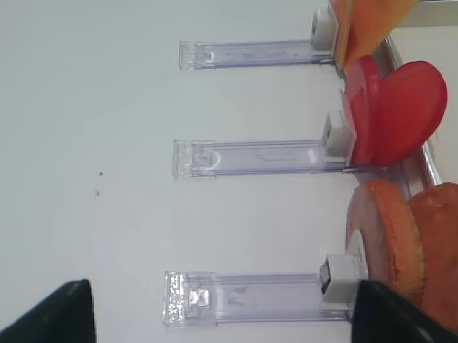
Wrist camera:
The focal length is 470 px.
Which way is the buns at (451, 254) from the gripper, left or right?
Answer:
Right, judging by the image.
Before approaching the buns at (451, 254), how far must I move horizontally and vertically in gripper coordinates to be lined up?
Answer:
Go 136 millimeters right and 67 millimeters down.
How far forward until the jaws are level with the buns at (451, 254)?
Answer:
Estimated 142 millimeters.
